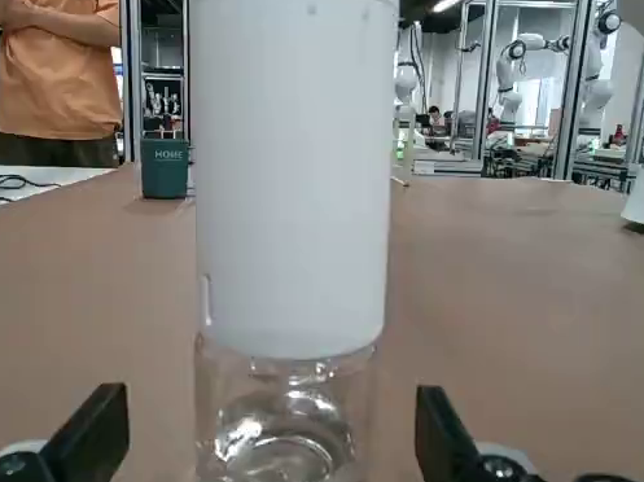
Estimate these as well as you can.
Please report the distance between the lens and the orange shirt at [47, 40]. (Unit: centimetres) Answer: 145.1 cm.
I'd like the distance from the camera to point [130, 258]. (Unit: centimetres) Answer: 49.0 cm.
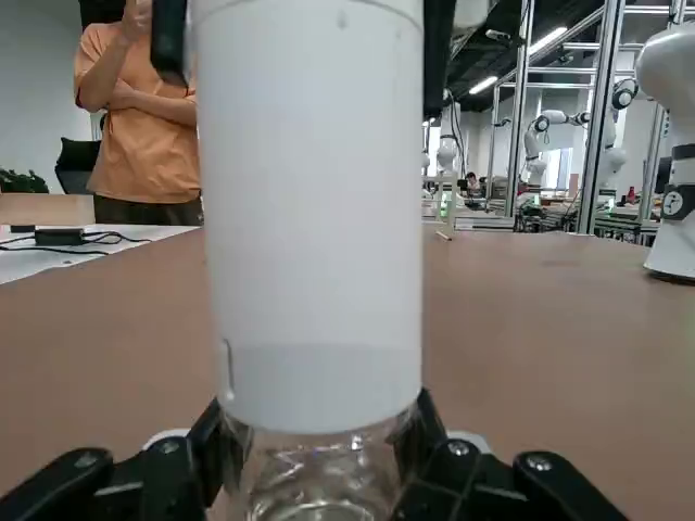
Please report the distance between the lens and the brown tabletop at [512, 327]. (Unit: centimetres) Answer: 42.1 cm.
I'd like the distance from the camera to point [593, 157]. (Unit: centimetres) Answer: 138.9 cm.
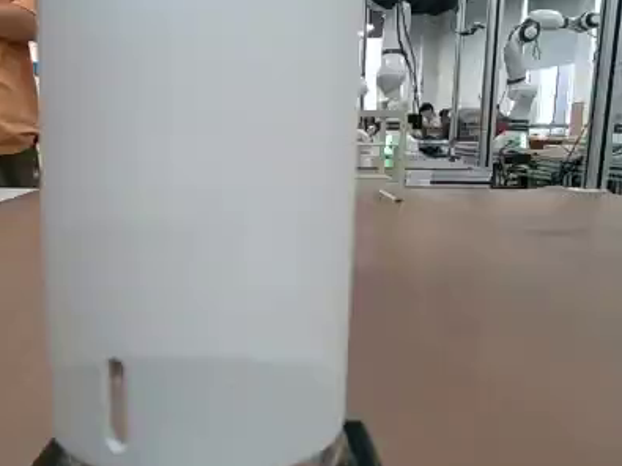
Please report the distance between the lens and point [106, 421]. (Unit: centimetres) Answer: 10.2 cm.
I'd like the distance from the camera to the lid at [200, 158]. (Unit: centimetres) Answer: 9.4 cm.
